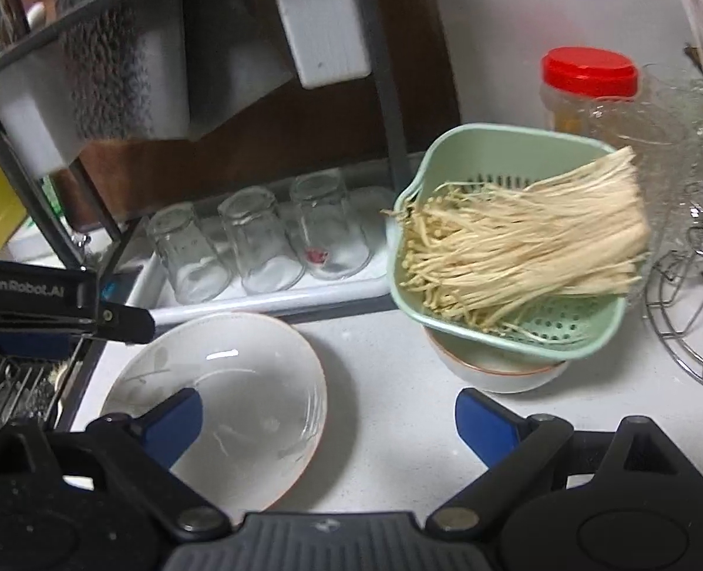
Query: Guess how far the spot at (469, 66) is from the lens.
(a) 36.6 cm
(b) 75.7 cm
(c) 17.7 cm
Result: (a)
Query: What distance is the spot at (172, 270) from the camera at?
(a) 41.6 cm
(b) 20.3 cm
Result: (a)
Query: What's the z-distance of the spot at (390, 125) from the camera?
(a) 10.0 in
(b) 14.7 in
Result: (a)
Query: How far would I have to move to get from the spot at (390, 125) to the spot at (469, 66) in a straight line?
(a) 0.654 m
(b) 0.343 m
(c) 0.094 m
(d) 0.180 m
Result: (d)
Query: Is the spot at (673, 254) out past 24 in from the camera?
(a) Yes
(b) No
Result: (b)
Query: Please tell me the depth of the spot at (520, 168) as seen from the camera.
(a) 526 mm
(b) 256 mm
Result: (b)
